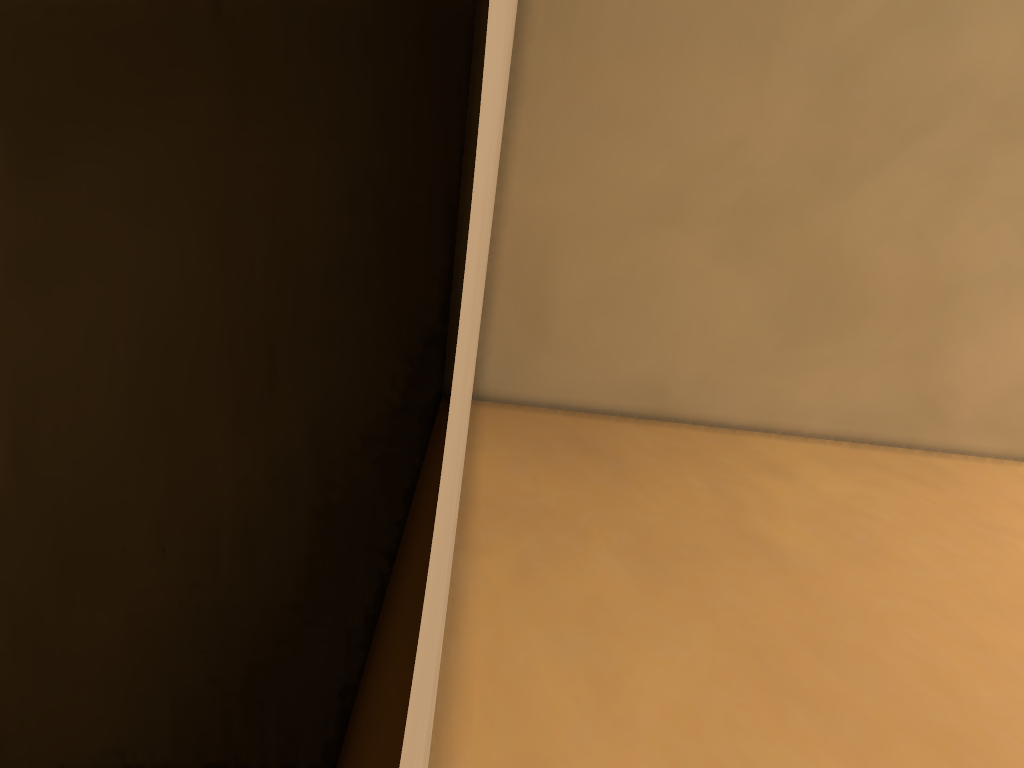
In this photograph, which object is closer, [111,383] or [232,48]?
[111,383]

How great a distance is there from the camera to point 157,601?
116mm

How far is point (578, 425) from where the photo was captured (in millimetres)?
1075

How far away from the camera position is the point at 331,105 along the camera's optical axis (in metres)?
0.193

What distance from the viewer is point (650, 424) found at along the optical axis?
1.146 m

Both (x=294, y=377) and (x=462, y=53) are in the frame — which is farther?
(x=462, y=53)

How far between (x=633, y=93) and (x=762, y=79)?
10.94 inches

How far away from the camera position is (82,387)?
3.40 inches

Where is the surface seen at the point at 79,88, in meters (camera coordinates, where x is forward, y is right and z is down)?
(0.079, -0.083, -0.056)

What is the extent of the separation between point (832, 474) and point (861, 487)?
6.0cm

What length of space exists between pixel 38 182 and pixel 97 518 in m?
0.070

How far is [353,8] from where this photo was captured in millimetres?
206

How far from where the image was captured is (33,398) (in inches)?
3.03

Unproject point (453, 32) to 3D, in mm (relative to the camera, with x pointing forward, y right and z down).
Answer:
(551, -78, -470)

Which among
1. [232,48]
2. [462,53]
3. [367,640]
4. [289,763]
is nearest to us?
[232,48]

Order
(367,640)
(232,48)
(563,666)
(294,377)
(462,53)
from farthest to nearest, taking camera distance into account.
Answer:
(462,53) > (563,666) > (367,640) > (294,377) > (232,48)

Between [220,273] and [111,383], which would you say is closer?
[111,383]

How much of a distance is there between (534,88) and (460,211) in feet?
0.958

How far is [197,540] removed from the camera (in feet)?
0.429

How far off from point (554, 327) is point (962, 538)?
0.957 meters

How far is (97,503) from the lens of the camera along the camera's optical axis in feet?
0.306

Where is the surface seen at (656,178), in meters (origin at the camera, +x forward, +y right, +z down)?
(0.944, 0.331, -0.471)

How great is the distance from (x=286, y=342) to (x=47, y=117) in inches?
4.21
